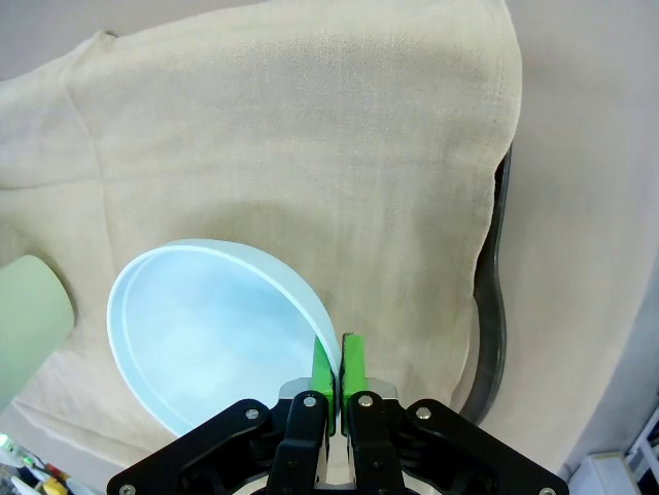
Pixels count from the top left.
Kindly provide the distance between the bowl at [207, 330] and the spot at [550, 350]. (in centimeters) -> That's roughly 18.7cm.
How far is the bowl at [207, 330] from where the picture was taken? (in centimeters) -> Close to 17.2cm.
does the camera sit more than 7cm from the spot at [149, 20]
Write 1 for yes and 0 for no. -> 1
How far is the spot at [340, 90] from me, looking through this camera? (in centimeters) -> Close to 14.4cm.
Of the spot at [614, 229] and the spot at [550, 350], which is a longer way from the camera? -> The spot at [550, 350] sits farther back.
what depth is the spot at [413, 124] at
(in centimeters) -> Close to 14.6cm.
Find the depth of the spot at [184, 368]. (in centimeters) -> Depth: 17.3cm.
